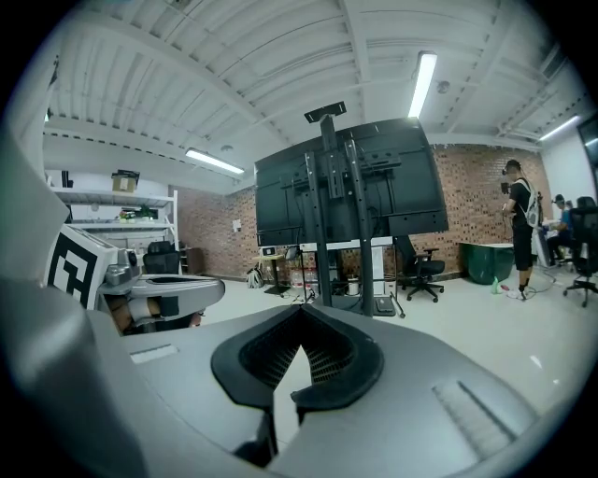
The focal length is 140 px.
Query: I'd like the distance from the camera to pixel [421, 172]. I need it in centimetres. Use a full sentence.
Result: Pixel [421, 172] appears at a camera distance of 54.7 centimetres.
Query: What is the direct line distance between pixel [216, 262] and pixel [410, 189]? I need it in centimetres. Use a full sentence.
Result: Going straight from pixel [216, 262] to pixel [410, 189] covers 452.2 centimetres.
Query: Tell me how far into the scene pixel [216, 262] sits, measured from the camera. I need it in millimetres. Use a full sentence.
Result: The distance between the lens and pixel [216, 262] is 3749 millimetres.
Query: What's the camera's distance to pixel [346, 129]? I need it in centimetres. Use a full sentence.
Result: The camera is separated from pixel [346, 129] by 71.5 centimetres.
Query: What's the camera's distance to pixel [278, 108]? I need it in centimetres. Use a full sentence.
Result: Seen from the camera, pixel [278, 108] lies at a depth of 156.0 centimetres.
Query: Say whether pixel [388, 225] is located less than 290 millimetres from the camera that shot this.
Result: no
